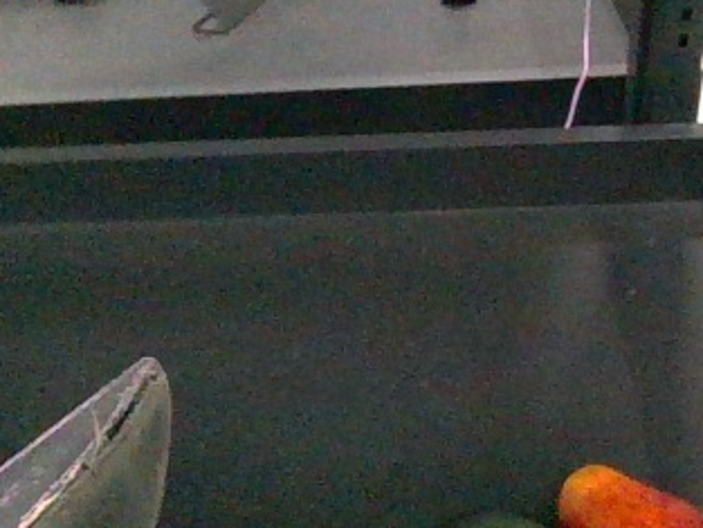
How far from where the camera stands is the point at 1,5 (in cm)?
133.2

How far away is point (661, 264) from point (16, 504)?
731 millimetres

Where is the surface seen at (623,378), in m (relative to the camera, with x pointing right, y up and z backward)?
(0.201, -0.085, -0.649)

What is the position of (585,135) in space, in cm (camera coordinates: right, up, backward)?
(21.4, 11.7, -79.5)

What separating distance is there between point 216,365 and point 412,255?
0.195m

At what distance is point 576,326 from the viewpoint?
0.699 m

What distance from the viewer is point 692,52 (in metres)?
0.776

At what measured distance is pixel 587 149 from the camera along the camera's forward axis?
79.1 cm

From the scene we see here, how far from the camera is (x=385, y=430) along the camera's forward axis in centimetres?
63.1

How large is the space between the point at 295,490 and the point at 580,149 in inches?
15.69

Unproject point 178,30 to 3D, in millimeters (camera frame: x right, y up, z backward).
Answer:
(-229, 313, -1211)

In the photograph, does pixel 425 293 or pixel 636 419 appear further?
pixel 425 293

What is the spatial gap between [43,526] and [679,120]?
0.846m

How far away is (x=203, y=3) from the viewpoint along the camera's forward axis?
4.196ft

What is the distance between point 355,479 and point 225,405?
123mm

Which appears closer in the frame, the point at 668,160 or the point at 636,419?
the point at 636,419

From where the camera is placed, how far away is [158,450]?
0.332ft

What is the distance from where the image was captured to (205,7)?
49.66 inches

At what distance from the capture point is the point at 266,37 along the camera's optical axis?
46.08 inches

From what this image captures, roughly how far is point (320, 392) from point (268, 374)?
4.6cm
